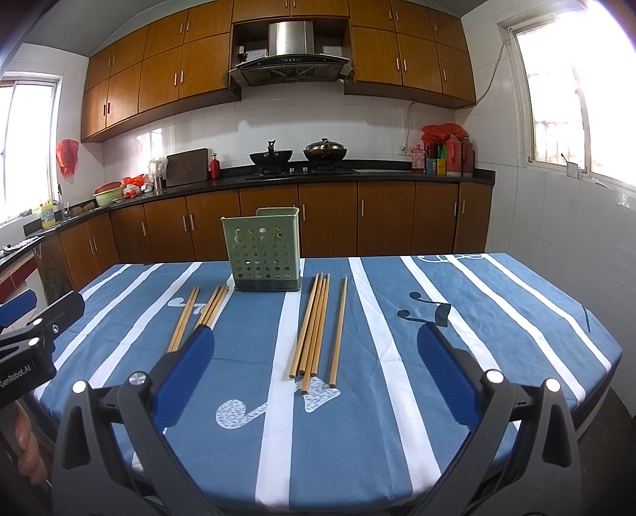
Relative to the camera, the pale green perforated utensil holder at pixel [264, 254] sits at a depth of 0.421 meters.
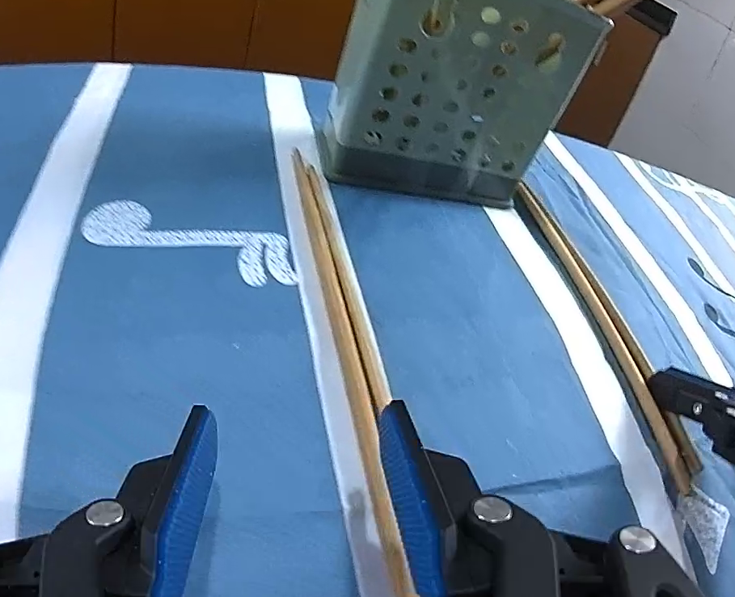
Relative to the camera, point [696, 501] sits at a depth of 0.196 meters.
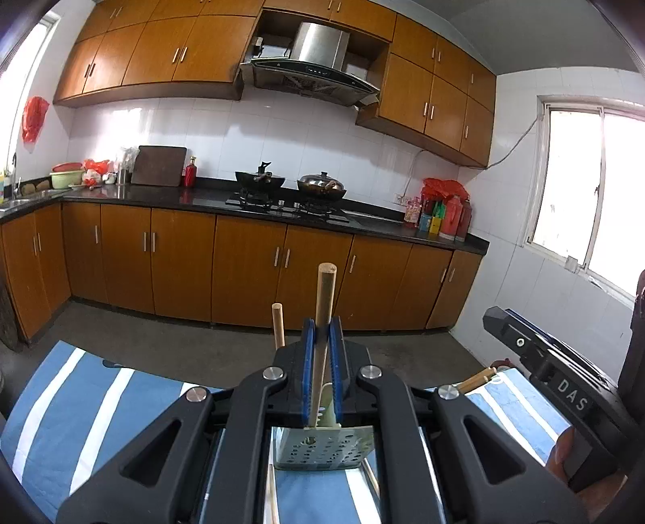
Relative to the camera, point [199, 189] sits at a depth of 1.524 meters.
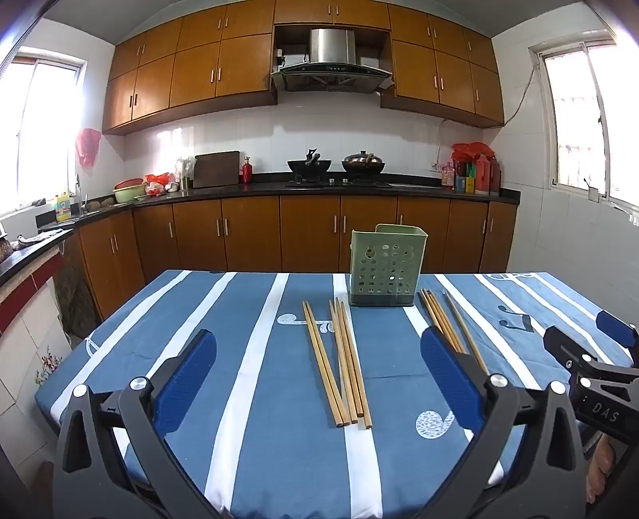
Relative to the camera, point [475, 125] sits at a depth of 1.799 meters.
